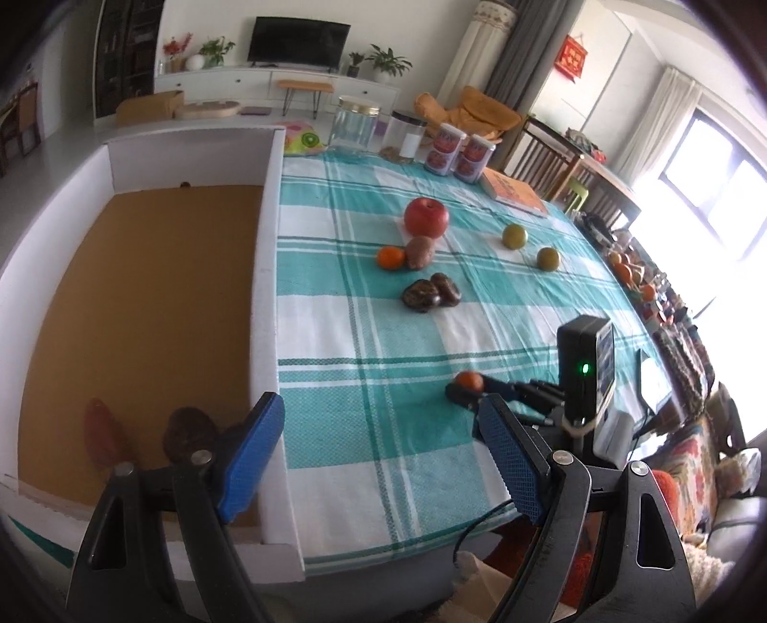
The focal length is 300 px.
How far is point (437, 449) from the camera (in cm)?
24.9
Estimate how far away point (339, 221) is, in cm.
40.9
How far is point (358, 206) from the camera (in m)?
0.447
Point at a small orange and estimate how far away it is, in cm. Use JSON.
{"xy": [389, 258], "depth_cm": 35.8}
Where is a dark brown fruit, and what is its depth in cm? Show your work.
Pixel: (422, 295)
Edges: (413, 283), (428, 310)
Size in pixels = sqrt((428 - 413)^2 + (310 - 283)^2) = 31 px
Physical size: about 3.6 cm
Distance = focal length * physical size / size in pixels = 300 * 3.6 / 31 = 34.8 cm
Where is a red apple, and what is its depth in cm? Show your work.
Pixel: (427, 217)
Edges: (404, 213), (448, 221)
Size in pixels = sqrt((448 - 404)^2 + (221 - 213)^2) = 45 px
Physical size: about 6.5 cm
Distance = focal length * physical size / size in pixels = 300 * 6.5 / 45 = 43.3 cm
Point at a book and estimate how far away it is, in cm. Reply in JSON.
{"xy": [504, 189], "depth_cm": 66.2}
